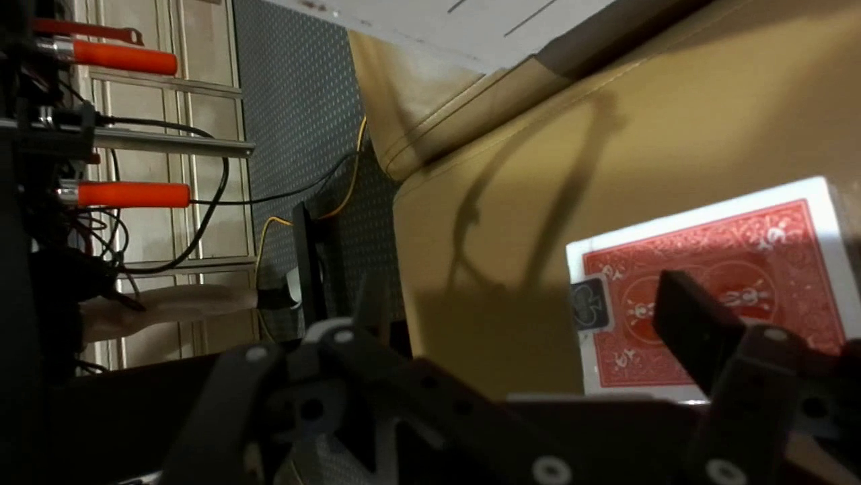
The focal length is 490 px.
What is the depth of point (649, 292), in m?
0.18
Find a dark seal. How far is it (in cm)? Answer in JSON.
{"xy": [590, 304], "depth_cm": 19.9}
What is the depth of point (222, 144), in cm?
39.6
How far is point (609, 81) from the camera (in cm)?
25.6
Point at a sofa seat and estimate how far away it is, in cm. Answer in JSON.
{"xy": [685, 141], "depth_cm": 21.9}
